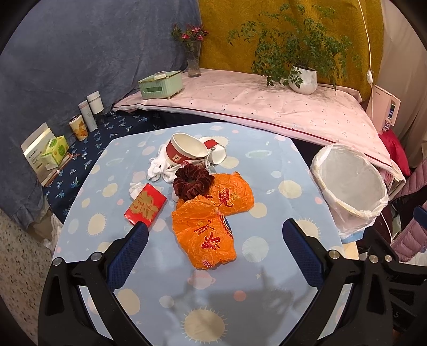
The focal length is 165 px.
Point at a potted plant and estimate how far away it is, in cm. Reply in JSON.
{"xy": [302, 80], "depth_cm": 60.9}
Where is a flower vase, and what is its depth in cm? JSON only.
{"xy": [193, 60], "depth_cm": 96.1}
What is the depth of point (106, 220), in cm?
31.1
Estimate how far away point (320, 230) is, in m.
0.251
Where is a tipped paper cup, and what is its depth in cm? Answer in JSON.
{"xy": [216, 153], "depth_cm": 39.1}
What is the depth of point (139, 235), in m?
0.091
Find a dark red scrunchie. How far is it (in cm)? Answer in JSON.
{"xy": [192, 181], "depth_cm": 30.4}
